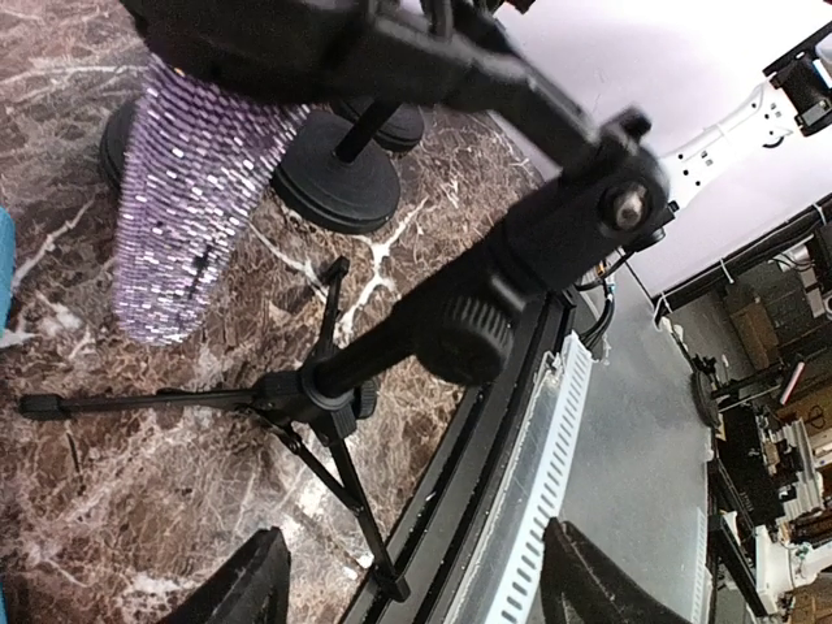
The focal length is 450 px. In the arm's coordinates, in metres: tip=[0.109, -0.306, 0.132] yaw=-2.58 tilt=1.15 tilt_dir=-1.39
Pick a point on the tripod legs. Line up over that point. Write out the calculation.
Tripod legs: pixel (313, 391)
Where the gripper would land: (244, 556)
Offset right in the picture ≈ -0.003 m
Offset up in the picture ≈ 0.059 m
Picture right, in the arm's axes = (cos(yaw), sin(yaw)) = (cos(-2.58), sin(-2.58)) = (-0.846, -0.533)
Picture up, in the arm's axes = (-sin(yaw), cos(yaw)) = (0.533, -0.846)
Move = offset right * picture right + offset up * picture up = -0.003 * (-0.846, -0.533) + 0.059 * (0.533, -0.846) = (0.034, -0.048) m
Goal = tip + move = (0.109, -0.306) + (0.034, -0.048) = (0.143, -0.354) m
Length of the move = sqrt(0.034^2 + (-0.048)^2) = 0.059 m
Lined up already (within 0.02 m)? 0.059 >= 0.02, so no
